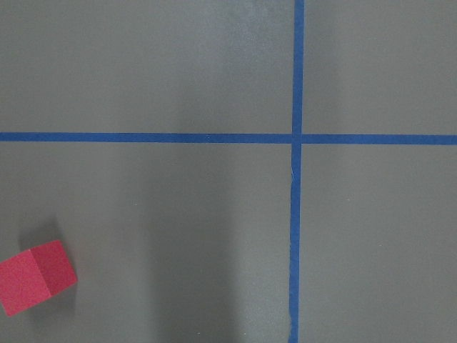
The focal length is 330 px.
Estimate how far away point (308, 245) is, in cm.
34.5
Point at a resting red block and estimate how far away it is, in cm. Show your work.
Position in the image: (38, 273)
Endpoints: (21, 252), (44, 300)
Size in pixels = sqrt((44 - 21)^2 + (300 - 252)^2) = 53 px
Physical size: about 5.0 cm
Distance = focal length * physical size / size in pixels = 330 * 5.0 / 53 = 31.1 cm
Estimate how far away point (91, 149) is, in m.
0.36
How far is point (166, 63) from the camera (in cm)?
35.5
